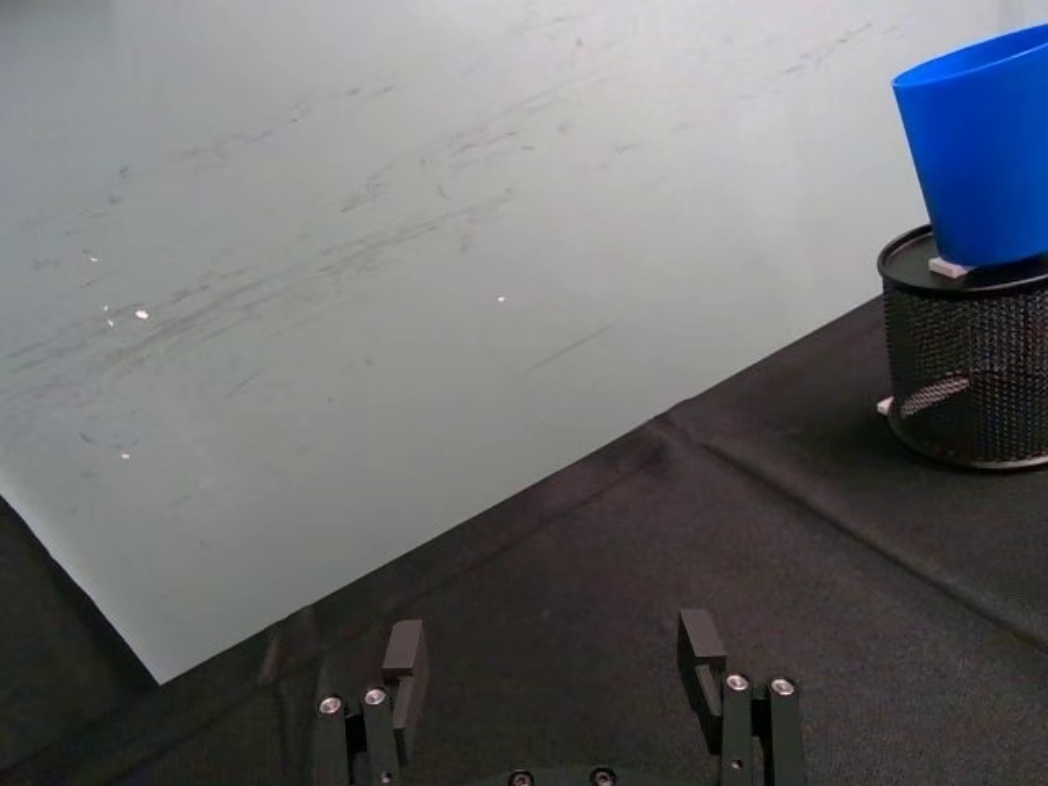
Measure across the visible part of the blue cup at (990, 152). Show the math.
Real size ≈ 9.5 cm
Edge pixels: (968, 46), (1014, 266)
Size in pixels = sqrt((1014 - 968)^2 + (266 - 46)^2) = 225 px
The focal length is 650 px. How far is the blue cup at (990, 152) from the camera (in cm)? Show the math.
Depth = focal length * real size / size in pixels = 650 * 9.5 / 225 = 27.4 cm
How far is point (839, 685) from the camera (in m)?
0.244
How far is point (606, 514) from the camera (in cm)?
38.7
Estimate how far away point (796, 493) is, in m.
0.343
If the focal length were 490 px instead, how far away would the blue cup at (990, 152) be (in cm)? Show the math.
Depth = focal length * real size / size in pixels = 490 * 9.5 / 225 = 20.7 cm
